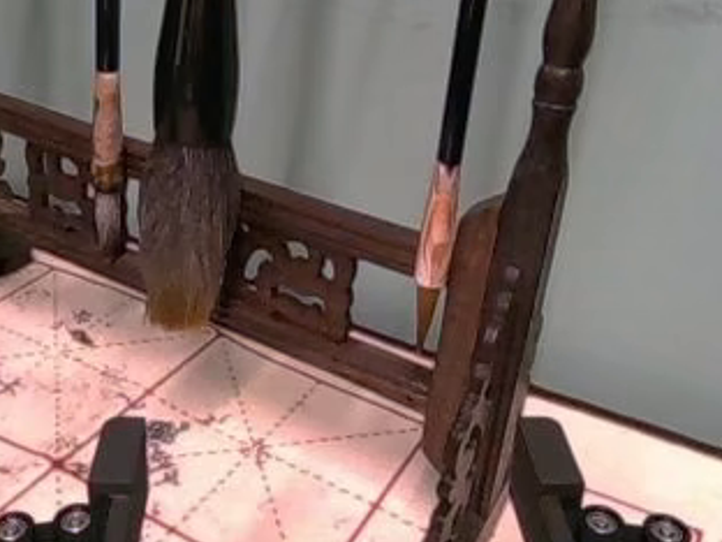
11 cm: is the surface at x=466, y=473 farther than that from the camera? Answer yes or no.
yes
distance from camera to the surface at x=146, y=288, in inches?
11.7 in
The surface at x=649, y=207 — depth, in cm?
35.0 cm
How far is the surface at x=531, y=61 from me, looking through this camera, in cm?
34.4 cm
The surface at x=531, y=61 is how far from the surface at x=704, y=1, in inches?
2.5 in
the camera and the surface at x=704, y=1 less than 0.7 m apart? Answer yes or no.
yes
